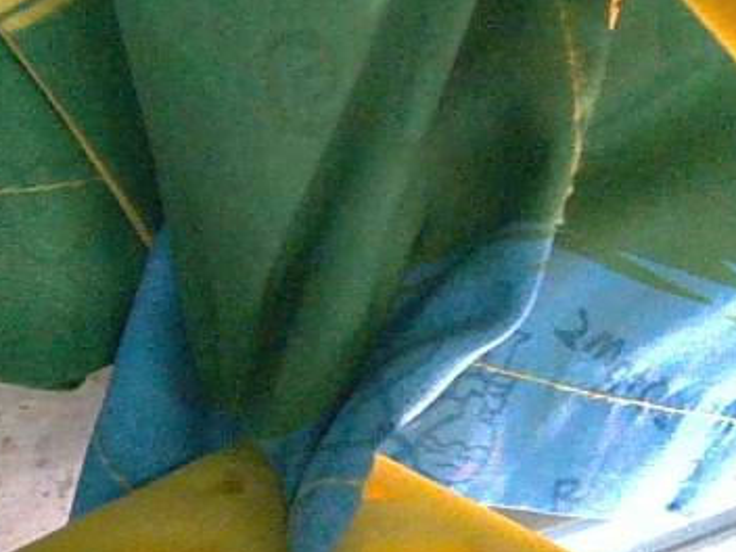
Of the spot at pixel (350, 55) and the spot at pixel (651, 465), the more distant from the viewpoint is the spot at pixel (651, 465).
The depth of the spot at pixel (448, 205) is 7.6 cm.
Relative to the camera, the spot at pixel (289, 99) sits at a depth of 6.4 cm.
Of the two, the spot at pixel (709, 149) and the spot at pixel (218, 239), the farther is the spot at pixel (709, 149).
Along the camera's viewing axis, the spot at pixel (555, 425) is 12.6 cm out.
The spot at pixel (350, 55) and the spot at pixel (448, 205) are 1.9 cm apart.
